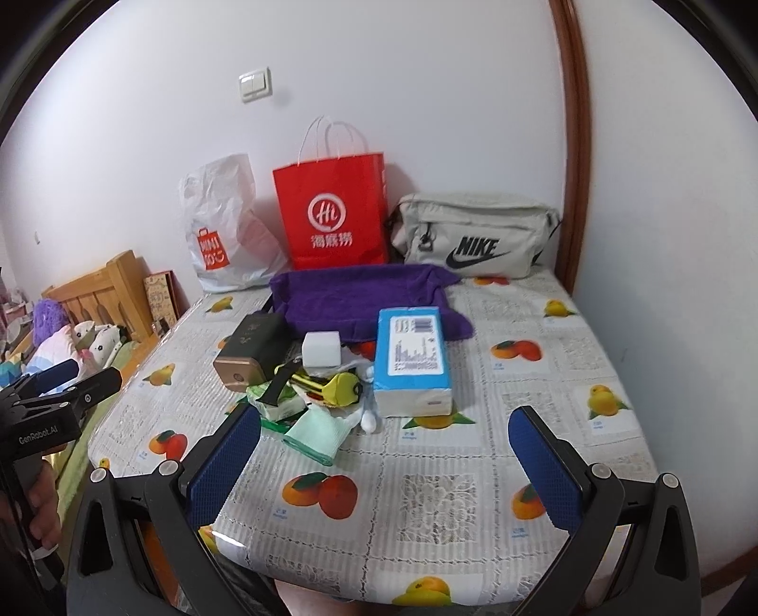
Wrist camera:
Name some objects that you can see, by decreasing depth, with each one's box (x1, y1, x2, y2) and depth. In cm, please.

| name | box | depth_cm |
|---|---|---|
| red paper bag | [273, 153, 388, 270] | 59.1 |
| purple towel | [270, 264, 473, 343] | 57.7 |
| white Nike bag | [392, 193, 559, 279] | 57.6 |
| white plastic bag | [179, 154, 289, 292] | 57.1 |
| dark brown box | [214, 313, 292, 392] | 39.4 |
| small white box | [302, 331, 342, 370] | 37.0 |
| blue and white box | [373, 307, 452, 417] | 32.7 |
| light green cloth | [283, 404, 363, 466] | 30.5 |

